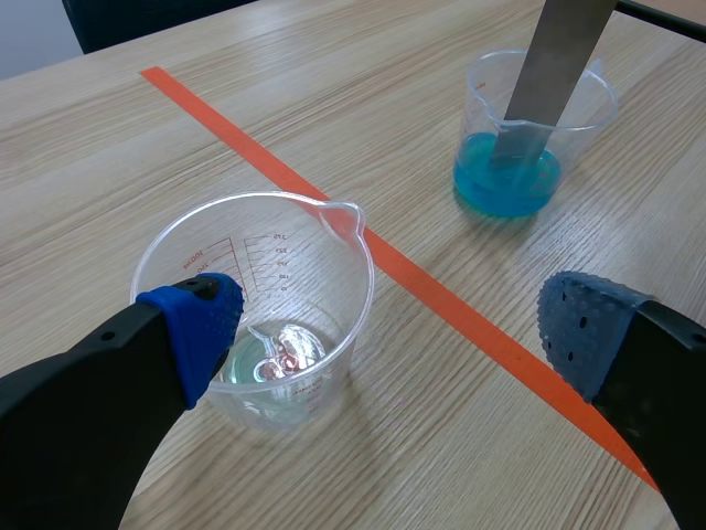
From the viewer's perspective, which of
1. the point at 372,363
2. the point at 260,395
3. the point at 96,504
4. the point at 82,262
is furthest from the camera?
the point at 82,262

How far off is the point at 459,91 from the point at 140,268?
361 mm

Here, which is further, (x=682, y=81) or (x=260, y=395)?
(x=682, y=81)

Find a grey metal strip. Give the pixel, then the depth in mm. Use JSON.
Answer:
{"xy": [541, 78], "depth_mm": 250}

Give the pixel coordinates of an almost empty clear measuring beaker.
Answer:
(266, 304)

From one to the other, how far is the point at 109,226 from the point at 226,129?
0.421ft

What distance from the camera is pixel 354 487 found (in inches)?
8.00

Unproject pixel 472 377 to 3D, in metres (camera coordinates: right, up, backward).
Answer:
(0.064, -0.057, -0.240)

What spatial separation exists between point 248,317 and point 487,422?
0.461 feet

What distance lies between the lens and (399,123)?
0.38 m

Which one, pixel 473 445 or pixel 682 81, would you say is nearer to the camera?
pixel 473 445

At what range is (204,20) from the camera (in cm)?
48.6

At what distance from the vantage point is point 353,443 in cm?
21.5

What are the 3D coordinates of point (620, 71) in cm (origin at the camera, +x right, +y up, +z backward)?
(28.4, 21.9, -46.3)

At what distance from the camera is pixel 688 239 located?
0.32 m

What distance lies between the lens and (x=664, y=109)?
41.9 centimetres

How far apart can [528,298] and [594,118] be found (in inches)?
4.92

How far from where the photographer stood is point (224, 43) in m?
0.46

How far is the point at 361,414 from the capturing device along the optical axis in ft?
0.74
